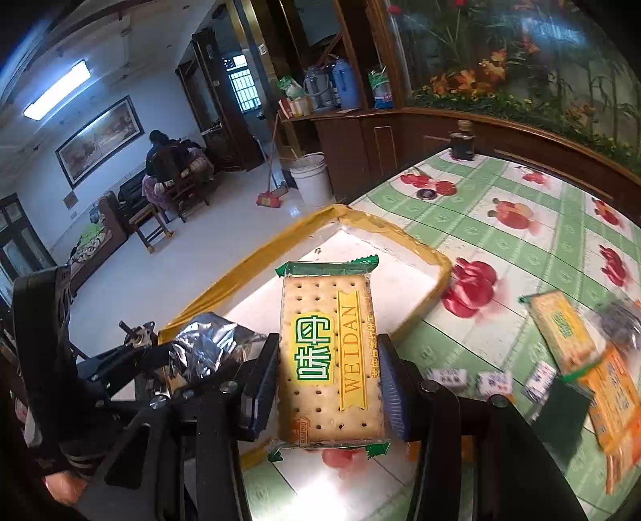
Compute the depth of the tray @ (401, 237) in camera coordinates. (Unit: centimeters) No need to be exact. Leave out the unit. -> 27
camera distance: the dark jar less than point (202, 188)? True or false? -> true
I'm trying to tell which is farther from the camera, point (387, 247) or the yellow label @ (329, 353). -> point (387, 247)
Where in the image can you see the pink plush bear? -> can't see any pink plush bear
Camera-wise, point (220, 119) or the green-and-white fruit-print cloth @ (501, 225), which is closer? -> green-and-white fruit-print cloth @ (501, 225)
